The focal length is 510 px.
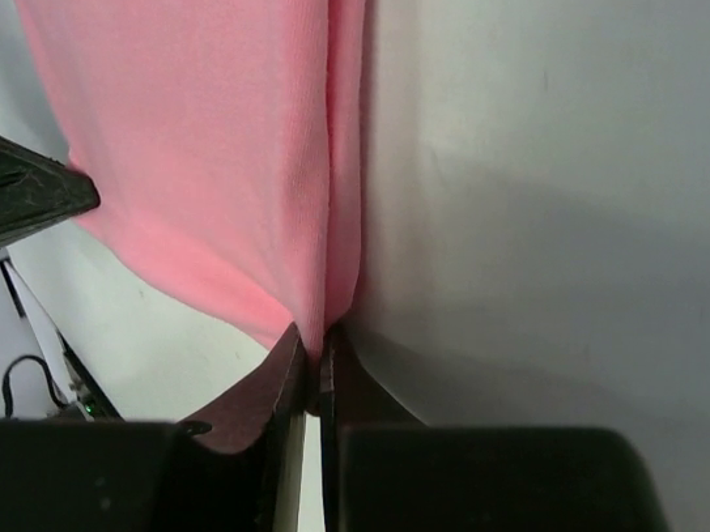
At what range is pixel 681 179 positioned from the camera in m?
0.072

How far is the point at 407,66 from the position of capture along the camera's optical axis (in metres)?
0.099

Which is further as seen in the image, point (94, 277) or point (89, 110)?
point (94, 277)

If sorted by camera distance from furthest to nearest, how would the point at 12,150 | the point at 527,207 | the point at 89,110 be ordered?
the point at 12,150 > the point at 89,110 > the point at 527,207

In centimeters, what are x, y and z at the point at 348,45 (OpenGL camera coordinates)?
(-0.1, 4.3, -10.1)

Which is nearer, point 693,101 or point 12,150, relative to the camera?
point 693,101

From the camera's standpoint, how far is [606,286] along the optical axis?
8.6cm

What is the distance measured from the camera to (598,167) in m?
0.080

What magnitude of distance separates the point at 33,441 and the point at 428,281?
92 millimetres

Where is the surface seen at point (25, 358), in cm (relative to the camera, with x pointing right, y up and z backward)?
(-49.7, -14.0, -74.8)

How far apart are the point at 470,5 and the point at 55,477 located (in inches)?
3.43

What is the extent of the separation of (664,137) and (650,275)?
0.069ft

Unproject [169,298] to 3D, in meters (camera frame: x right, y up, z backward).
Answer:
(-0.091, -0.016, -0.247)

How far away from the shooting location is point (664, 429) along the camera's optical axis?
0.087 m

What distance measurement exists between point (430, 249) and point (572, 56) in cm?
4.7

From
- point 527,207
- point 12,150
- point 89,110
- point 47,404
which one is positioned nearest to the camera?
point 527,207

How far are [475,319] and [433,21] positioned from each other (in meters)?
0.058

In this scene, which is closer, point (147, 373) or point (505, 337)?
point (505, 337)

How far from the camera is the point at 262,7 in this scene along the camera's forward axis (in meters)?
0.110

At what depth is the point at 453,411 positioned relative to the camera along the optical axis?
0.408 feet

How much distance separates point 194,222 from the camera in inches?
7.11

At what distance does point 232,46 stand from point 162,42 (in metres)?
0.039

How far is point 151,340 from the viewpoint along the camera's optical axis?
0.297 meters
